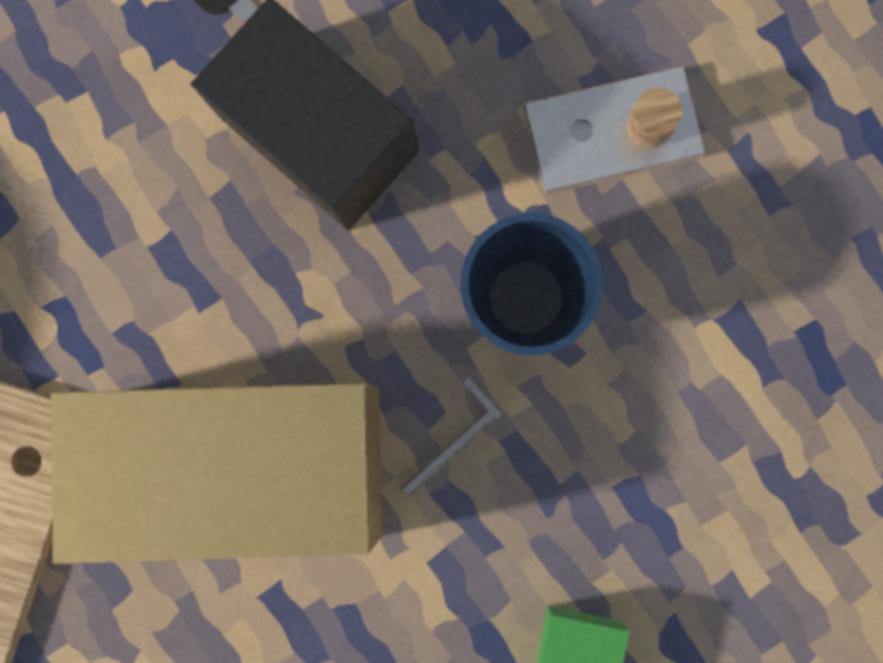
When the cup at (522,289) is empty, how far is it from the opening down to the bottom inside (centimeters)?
6.5
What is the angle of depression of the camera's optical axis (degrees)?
87
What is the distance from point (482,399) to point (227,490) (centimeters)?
11.8
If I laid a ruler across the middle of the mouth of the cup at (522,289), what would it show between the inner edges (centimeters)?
4.4
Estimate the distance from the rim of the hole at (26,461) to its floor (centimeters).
0.9
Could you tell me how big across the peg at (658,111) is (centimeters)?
1.8
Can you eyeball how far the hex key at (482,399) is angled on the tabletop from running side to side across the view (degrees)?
42
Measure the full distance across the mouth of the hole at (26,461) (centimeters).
1.2
